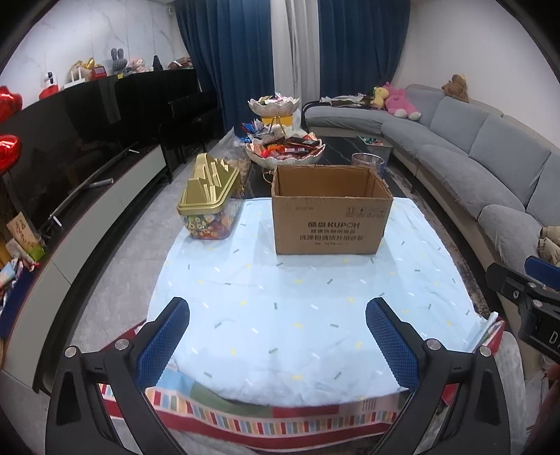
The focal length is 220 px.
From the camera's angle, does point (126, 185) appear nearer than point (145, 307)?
No

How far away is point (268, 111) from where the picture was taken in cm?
65.3

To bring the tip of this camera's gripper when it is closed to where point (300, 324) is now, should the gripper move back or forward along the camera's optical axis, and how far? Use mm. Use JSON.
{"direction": "forward", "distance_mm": 222}

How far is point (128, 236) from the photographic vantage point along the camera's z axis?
1.236 metres

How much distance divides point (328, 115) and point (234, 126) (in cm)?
132.4

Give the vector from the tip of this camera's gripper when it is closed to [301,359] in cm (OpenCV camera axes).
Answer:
(3.8, 15.9, 17.4)

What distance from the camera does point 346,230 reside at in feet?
1.360

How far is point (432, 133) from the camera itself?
1.448 m

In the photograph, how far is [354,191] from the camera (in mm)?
510

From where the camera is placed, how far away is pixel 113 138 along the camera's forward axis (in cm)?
127.4

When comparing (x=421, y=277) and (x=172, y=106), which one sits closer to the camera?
(x=421, y=277)

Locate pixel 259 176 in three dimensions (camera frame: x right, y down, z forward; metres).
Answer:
(-0.066, -0.228, 0.780)

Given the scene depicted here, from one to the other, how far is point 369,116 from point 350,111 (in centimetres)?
20.1

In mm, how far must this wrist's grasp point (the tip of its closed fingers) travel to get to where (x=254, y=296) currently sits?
286

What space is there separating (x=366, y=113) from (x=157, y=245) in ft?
7.077

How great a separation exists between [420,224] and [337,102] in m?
1.907

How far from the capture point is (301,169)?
0.484 metres

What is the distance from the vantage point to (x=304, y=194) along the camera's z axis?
0.530 m

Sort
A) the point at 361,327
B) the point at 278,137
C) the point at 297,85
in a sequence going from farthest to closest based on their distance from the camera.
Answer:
the point at 297,85 → the point at 278,137 → the point at 361,327

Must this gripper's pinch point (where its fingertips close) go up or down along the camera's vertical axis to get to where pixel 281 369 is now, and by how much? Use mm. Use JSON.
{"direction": "down", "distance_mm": 171}

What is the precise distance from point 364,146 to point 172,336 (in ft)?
3.964

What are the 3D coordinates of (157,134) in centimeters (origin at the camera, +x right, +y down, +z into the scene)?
(-103.0, -88.8, 148.8)

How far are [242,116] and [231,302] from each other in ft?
8.761

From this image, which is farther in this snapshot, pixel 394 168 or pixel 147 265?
pixel 394 168

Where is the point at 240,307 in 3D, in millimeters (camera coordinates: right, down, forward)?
(-70, 130, 385)

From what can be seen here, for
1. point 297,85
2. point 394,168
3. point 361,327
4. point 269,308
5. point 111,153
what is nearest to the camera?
point 361,327

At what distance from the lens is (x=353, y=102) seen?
6.051ft
